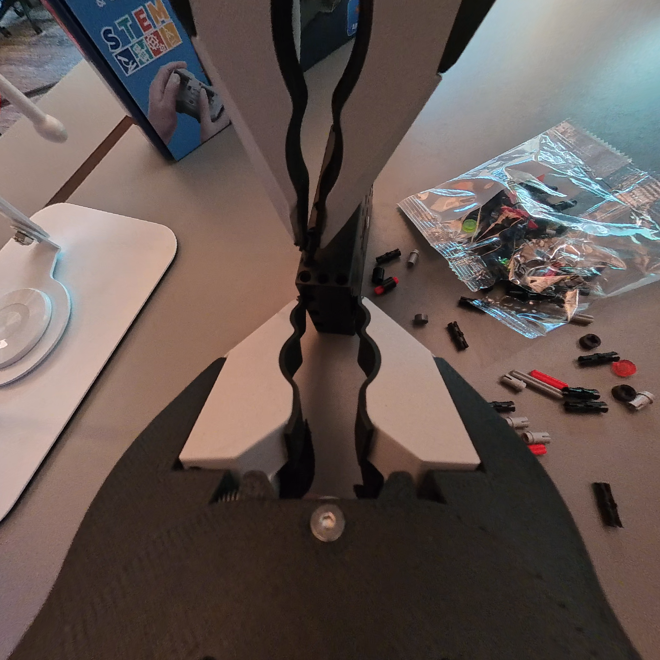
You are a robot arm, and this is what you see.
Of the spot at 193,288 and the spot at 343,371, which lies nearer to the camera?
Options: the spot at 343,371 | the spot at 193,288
the spot at 343,371
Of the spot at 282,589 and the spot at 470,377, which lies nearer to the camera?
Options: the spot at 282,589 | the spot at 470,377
the spot at 282,589
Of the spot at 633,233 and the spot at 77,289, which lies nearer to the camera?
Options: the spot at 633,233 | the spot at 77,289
the spot at 633,233
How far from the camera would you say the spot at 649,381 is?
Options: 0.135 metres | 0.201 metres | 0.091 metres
0.135 metres
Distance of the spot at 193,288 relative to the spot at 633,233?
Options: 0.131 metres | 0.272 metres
0.272 metres
